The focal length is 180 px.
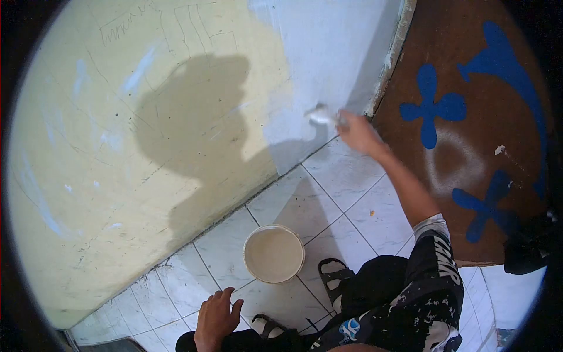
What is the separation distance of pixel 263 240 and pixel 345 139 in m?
0.406

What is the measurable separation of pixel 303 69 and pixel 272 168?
1.282 ft

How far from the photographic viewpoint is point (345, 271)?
0.570 metres

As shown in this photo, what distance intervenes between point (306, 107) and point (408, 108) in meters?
0.430

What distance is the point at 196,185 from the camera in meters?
0.430

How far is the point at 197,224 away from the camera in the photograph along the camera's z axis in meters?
0.612

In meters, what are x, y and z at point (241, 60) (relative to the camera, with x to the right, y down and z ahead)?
(-0.074, -0.193, 0.253)

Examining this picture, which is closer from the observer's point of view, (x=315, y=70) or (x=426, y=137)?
(x=315, y=70)

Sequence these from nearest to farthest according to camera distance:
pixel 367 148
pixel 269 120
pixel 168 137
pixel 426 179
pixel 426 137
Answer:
pixel 168 137, pixel 367 148, pixel 269 120, pixel 426 137, pixel 426 179

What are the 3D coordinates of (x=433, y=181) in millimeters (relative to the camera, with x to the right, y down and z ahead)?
(584, 23, 533)

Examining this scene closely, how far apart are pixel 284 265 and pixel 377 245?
1.263ft

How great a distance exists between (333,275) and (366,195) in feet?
1.194

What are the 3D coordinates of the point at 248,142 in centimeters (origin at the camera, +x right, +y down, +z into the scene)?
(-9.3, -8.4, 44.9)

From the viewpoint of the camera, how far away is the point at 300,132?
1.926 ft

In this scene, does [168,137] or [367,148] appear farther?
[367,148]

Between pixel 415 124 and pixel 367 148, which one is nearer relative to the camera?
pixel 367 148

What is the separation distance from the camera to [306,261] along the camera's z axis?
64.2 cm

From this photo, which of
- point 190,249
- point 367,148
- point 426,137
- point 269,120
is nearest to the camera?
point 367,148

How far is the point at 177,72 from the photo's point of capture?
19.8 cm

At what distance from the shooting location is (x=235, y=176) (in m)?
0.523

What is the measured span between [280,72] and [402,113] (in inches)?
21.72

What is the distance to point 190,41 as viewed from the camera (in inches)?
6.79

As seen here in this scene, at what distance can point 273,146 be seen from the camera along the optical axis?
544mm
